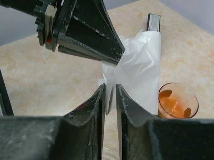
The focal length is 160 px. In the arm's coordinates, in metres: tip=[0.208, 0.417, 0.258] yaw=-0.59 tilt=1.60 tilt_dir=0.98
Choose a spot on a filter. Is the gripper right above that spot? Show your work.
Filter: at (140, 63)
Spot straight below the gripper: (106, 150)
Gap right in the image ≈ 0.035 m
Gap up in the image ≈ 0.041 m
Image right, in the arm's axes = (cos(yaw), sin(yaw)) = (cos(-0.59), sin(-0.59)) = (0.831, -0.556)
Image up, in the arm's axes = (-sin(yaw), cos(yaw)) = (0.556, 0.831)
Move = gap right * image right + gap up * image up = 0.035 * (0.831, -0.556) + 0.041 * (0.556, 0.831) = (0.052, 0.015) m
Goal = tip + move = (0.208, 0.417) + (0.052, 0.015) = (0.260, 0.432) m
Length of the move = sqrt(0.052^2 + 0.015^2) = 0.054 m
Lined up (within 0.02 m)? 0.054 >= 0.02, so no
